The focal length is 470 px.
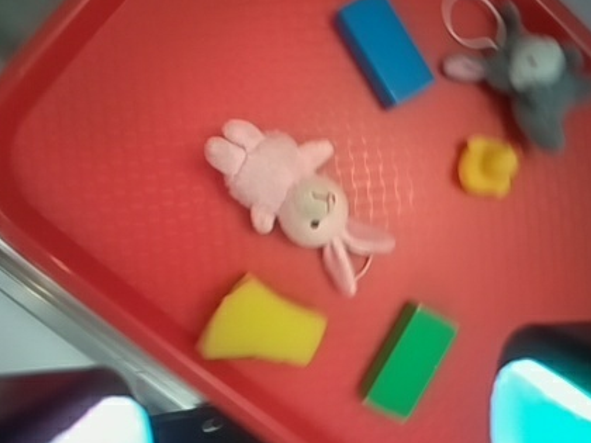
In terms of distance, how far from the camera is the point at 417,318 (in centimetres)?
24.9

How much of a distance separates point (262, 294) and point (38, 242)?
11.2 centimetres

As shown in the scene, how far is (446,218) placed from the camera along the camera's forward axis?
25.9 cm

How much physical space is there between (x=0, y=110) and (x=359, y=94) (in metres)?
0.181

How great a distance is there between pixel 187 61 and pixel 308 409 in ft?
0.652

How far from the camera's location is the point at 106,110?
24.1 centimetres

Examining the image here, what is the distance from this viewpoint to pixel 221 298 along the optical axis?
0.816ft

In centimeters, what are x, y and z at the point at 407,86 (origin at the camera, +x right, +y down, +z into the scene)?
(6.0, -7.2, 24.4)

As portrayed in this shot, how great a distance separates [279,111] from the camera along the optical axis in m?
0.248

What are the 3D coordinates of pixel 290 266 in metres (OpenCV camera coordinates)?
(-0.003, 0.024, 0.252)

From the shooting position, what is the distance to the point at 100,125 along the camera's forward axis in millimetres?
241

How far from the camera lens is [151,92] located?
0.794 feet

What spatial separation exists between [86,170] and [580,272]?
0.287 m

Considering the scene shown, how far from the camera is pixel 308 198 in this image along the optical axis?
228 mm

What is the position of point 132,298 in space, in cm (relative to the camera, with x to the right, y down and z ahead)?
(-8.3, 4.0, 24.2)

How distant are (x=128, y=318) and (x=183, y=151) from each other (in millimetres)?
89

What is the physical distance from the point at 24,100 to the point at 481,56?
0.802 ft

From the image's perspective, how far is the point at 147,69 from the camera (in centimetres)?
24.1
